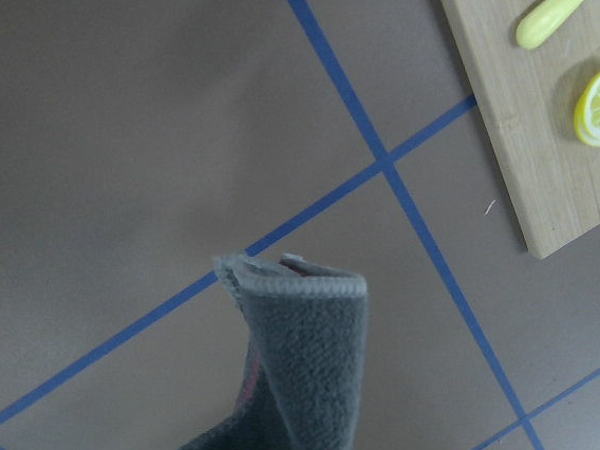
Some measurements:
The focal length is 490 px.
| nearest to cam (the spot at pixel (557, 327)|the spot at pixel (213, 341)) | The spot at pixel (213, 341) |
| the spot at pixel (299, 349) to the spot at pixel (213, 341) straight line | 30.0 cm |
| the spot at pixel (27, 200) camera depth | 31.7 cm |
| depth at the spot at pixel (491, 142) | 38.8 cm |
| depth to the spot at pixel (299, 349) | 12.0 cm |
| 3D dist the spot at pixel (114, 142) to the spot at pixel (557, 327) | 46.0 cm |
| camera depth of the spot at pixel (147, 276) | 36.3 cm |
